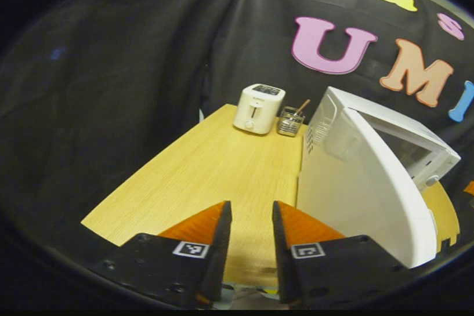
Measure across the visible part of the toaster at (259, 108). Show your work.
Physical size ~ 12.8 cm
Opposite edges: (238, 101), (276, 114)
Apparent size = sqrt((276 - 238)**2 + (114 - 101)**2) = 40 px
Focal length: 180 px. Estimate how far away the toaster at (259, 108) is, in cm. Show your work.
Depth = focal length * physical size / apparent size = 180 * 12.8 / 40 = 57.6 cm
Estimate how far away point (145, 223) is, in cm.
23.7
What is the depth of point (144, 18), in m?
0.320
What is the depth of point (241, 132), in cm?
61.4
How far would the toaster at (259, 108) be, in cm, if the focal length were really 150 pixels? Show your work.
Depth = focal length * physical size / apparent size = 150 * 12.8 / 40 = 48.0 cm
